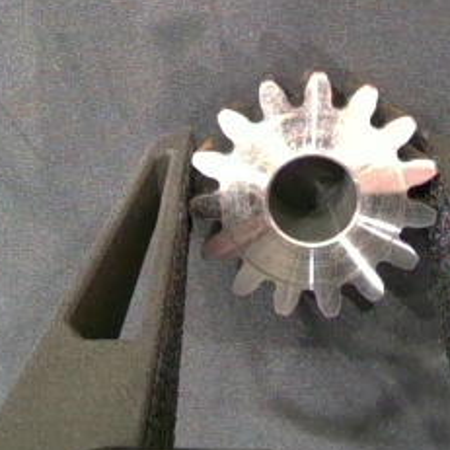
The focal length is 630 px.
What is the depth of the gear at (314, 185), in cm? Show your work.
True span ≈ 4.0 cm
Edge pixels: (314, 73), (314, 295)
Apparent span = 295 − 73 = 222 px
Depth = focal length × true span ÷ apparent span = 630 × 4.0 ÷ 222 = 11.4 cm
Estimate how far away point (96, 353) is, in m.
0.073
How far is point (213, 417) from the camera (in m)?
0.142
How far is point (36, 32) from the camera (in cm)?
12.6
